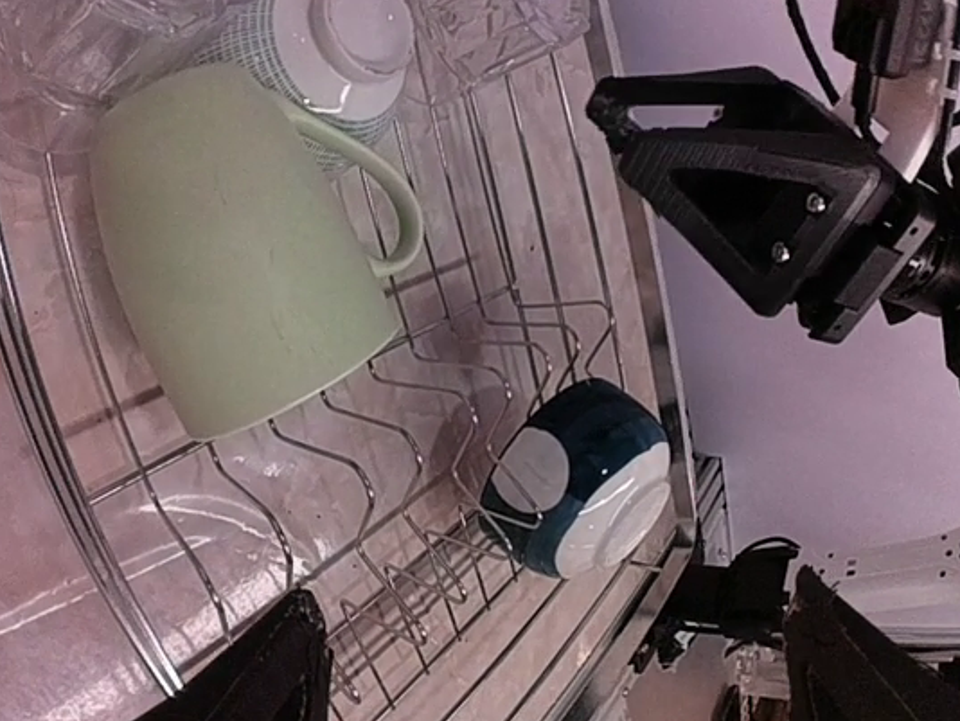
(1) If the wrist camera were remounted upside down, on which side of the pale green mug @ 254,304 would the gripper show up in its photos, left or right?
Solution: left
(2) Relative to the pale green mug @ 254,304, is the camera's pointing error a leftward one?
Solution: no
